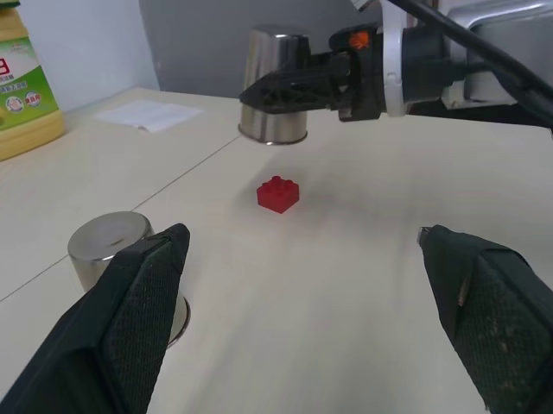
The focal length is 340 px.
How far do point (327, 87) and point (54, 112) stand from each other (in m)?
0.515

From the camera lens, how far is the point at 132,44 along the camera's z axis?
0.783 meters

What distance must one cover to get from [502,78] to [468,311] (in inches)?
5.64

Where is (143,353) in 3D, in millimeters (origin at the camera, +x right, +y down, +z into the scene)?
(-28, 30, 71)

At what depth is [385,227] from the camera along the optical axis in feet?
1.014

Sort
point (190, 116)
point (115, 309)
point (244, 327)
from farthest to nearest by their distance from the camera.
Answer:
point (190, 116), point (244, 327), point (115, 309)

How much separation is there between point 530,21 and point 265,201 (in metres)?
0.240

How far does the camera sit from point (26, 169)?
1.543 feet

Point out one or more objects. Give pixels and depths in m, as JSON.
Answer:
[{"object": "studded red block", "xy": [278, 194], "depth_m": 0.336}]

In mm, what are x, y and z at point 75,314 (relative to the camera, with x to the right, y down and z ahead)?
(-37, 20, 62)

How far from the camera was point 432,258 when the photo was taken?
93mm

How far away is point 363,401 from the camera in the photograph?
0.182 metres

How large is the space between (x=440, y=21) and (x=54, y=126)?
0.588 m

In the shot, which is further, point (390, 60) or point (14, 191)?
point (14, 191)

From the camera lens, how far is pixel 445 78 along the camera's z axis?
7.69 inches

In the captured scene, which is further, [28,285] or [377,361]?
[28,285]

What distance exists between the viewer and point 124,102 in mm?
707

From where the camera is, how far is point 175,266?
9.2 cm
